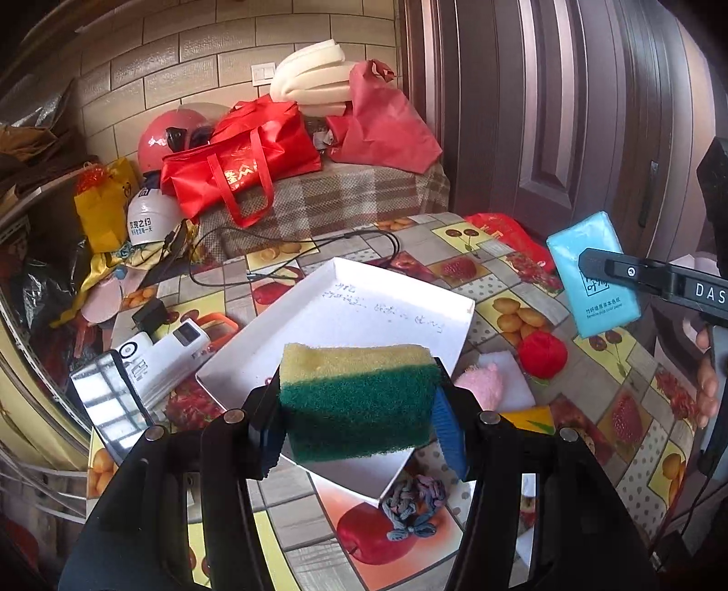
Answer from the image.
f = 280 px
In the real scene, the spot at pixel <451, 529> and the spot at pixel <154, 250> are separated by 0.882 m, point to point.
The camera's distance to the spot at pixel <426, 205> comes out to 0.792 m.
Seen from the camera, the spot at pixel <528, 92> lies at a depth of 0.578 m.
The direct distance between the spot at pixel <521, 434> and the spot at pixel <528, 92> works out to 0.951 m.
